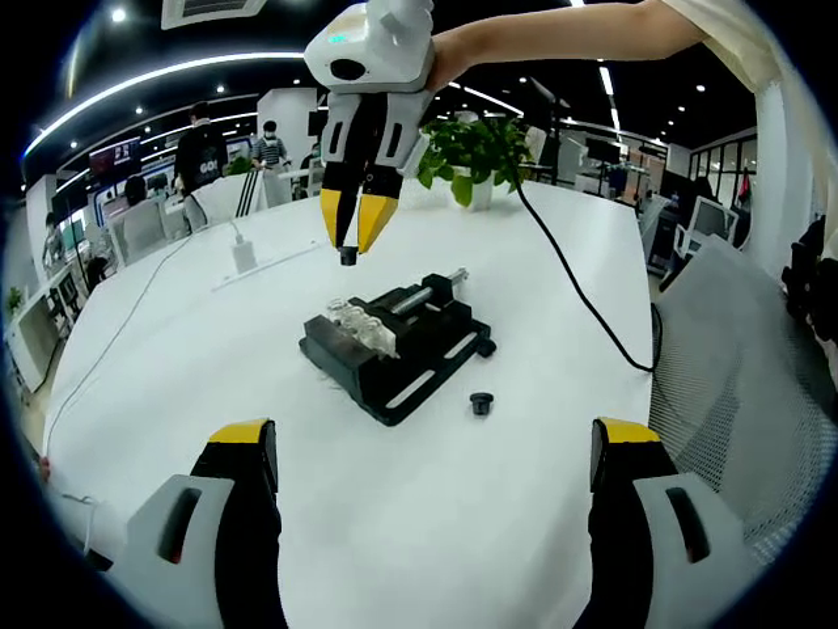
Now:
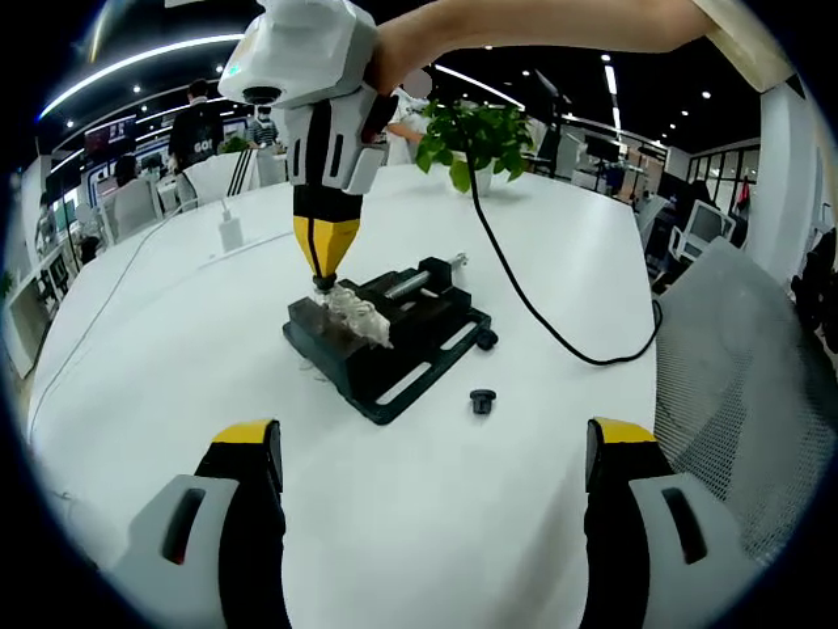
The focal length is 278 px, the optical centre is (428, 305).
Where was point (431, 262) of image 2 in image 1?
[433, 279]
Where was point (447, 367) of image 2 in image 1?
[449, 374]
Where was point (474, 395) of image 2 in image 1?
[473, 398]
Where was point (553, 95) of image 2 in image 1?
[549, 101]
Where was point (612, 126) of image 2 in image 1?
[611, 127]
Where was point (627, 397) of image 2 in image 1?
[623, 399]
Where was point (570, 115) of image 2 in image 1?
[569, 119]
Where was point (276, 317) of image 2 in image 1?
[292, 336]
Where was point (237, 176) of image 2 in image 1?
[245, 197]
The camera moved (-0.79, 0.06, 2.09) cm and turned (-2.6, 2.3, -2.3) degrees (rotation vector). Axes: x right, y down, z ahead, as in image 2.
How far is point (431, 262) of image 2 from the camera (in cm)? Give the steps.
In image 1: (433, 279)
Lens distortion: small
With the camera's turn undone = (433, 279) rotated by (2.6, -2.3, 2.3) degrees = (423, 266)
Parallax in x = 423 − 431 = -8 px, too small to triangulate
Depth by eye ≈ 26.8 cm
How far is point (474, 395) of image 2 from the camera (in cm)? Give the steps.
In image 1: (473, 398)
Lens distortion: small
With the camera's turn undone = (473, 398) rotated by (2.6, -2.3, 2.3) degrees = (458, 385)
Parallax in x = 458 − 474 = -16 px
Pixels from centre = 458 − 428 = 30 px
Depth = (focal length × move right − pixels from centre × move ahead) ÷ parallax = (278 × (-0.79) − 30 × 2.09) ÷ (-16) = (-219.62 − 62.7) ÷ (-16) = -282.32 ÷ (-16) = 17.6 cm
